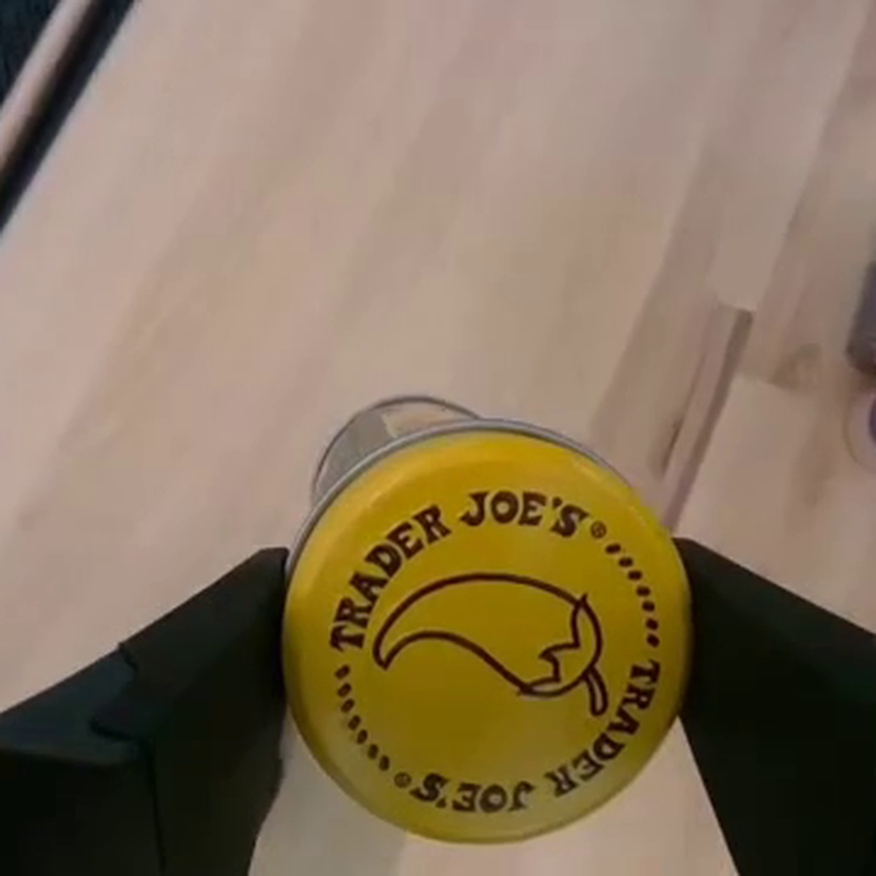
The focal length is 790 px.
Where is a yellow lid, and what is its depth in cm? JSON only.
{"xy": [485, 624], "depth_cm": 8.5}
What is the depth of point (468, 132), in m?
0.262
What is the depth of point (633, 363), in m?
0.410
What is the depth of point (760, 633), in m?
0.076
